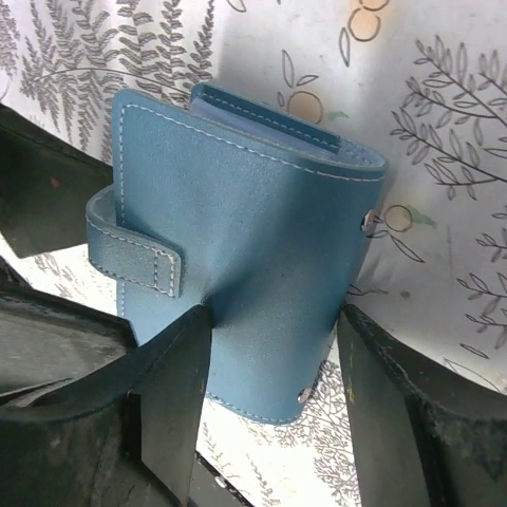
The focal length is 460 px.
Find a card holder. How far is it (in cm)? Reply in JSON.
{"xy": [224, 221], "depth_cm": 12.7}
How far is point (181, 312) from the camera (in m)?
0.153
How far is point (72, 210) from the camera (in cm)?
18.6
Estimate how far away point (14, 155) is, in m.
0.174
